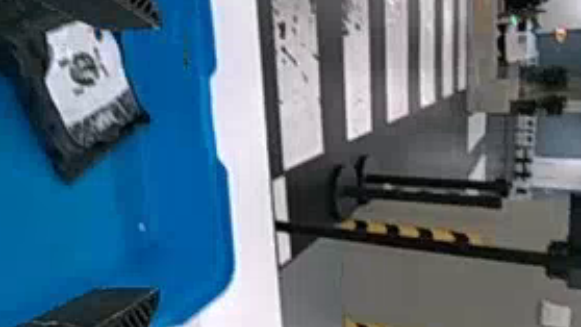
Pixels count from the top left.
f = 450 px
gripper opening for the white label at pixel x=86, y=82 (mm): 51
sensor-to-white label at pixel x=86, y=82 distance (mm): 308
